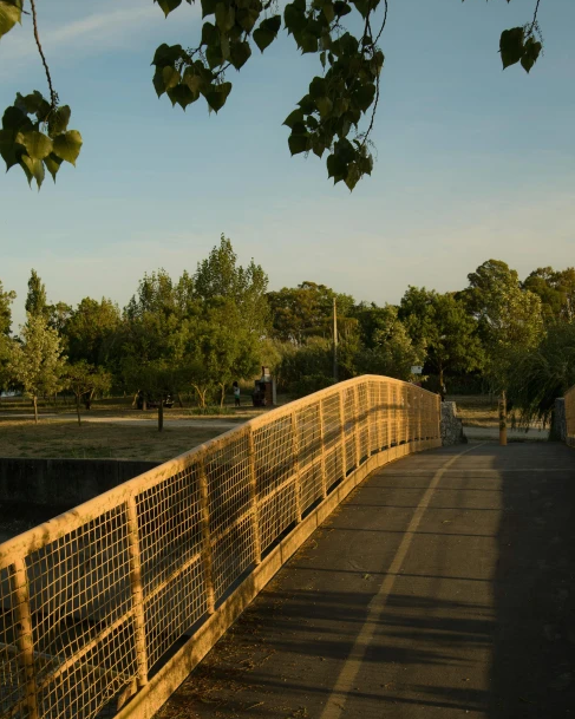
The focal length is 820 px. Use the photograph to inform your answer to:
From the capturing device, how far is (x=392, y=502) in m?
10.6

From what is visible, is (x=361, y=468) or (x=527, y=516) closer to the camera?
(x=527, y=516)

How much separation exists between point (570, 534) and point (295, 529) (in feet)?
9.46

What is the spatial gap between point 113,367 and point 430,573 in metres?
55.2

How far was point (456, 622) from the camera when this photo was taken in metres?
6.25

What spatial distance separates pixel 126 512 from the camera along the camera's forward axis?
488cm

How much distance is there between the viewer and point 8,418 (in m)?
56.1

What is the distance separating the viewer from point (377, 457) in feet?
47.2

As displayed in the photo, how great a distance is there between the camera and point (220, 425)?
144 feet

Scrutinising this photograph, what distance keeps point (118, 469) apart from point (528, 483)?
1858 centimetres

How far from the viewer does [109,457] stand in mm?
33551

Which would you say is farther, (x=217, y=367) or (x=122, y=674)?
(x=217, y=367)

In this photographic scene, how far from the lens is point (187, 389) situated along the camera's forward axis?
160 feet

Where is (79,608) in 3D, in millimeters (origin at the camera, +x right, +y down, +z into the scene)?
(-1159, 1389, 4569)

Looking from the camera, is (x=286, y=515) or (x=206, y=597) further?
(x=286, y=515)

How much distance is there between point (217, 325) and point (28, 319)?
575 inches

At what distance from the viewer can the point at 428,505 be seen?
10280 mm

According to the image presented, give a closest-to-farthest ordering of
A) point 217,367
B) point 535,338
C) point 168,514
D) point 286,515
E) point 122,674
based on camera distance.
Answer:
point 122,674 < point 168,514 < point 286,515 < point 535,338 < point 217,367

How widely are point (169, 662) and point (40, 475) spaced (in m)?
25.5

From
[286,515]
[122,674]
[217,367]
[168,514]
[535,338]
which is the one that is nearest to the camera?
[122,674]

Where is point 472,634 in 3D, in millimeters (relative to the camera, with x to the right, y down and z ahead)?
(1354, 2010, 6012)

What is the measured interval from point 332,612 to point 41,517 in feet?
81.7

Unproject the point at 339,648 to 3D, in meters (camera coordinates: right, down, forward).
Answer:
(0.37, 2.08, 5.89)
